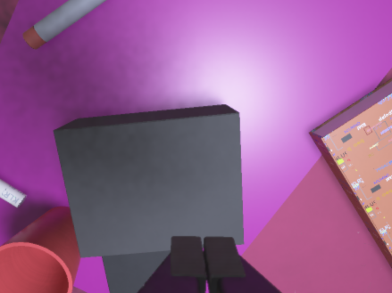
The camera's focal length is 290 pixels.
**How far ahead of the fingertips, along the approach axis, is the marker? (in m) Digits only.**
0.166

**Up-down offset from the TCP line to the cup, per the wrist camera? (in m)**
0.122 down

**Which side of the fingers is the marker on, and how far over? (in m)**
0.094 left

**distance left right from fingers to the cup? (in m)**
0.141 left

